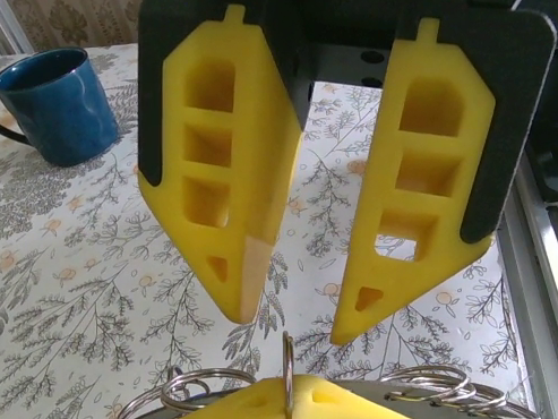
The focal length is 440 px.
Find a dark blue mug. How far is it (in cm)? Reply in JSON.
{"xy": [53, 93], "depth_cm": 38.3}
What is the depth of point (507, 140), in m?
0.078
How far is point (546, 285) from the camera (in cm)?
26.5
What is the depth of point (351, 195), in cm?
34.7
